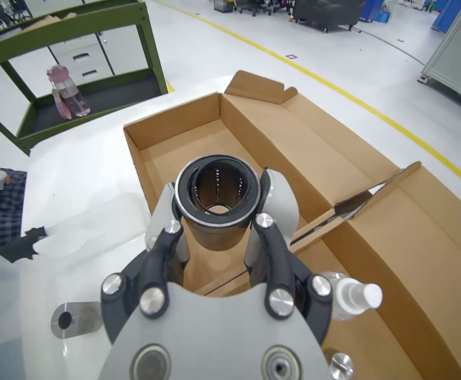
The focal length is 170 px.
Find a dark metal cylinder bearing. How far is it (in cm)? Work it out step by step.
Position in the image: (216, 234)
Edge pixels: (185, 218), (259, 179)
Size in the image = √((259 − 185)² + (218 − 179)²) = 84 px
Actual size ≈ 5.1 cm
Distance = focal length × actual size / size in the image = 170 × 5.1 / 84 = 10.3 cm
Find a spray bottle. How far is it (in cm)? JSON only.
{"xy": [351, 295], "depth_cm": 11.7}
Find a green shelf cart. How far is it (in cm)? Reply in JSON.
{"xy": [72, 31], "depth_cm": 46.6}
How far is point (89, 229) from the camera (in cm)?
21.6
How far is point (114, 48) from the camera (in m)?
1.427
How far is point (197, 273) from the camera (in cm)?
24.3
